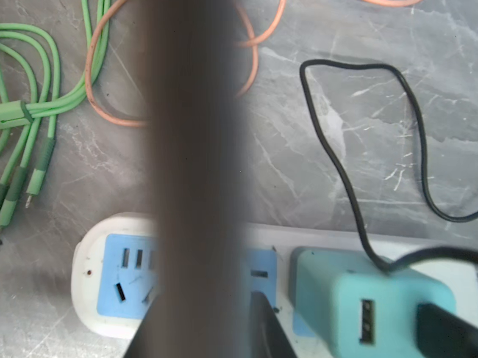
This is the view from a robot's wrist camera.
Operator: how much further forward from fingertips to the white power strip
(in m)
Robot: 0.034
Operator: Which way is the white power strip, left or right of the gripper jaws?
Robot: left
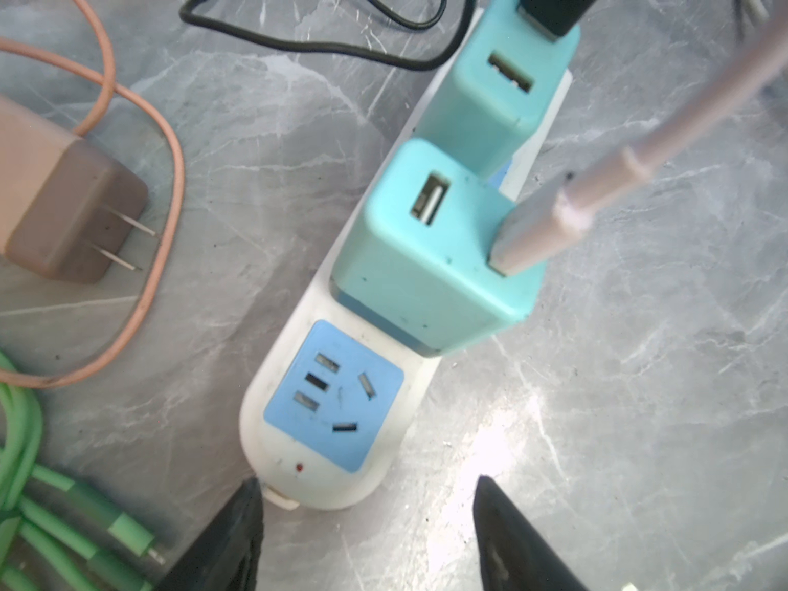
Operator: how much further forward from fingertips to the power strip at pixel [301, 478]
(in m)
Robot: 0.008
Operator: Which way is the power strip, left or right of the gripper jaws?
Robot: left
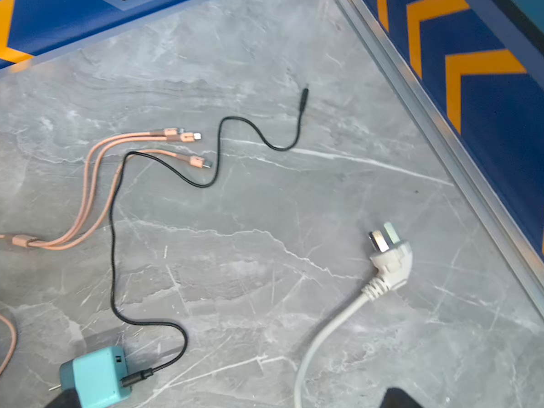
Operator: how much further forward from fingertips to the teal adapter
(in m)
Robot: 0.108
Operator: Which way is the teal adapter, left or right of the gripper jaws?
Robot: left
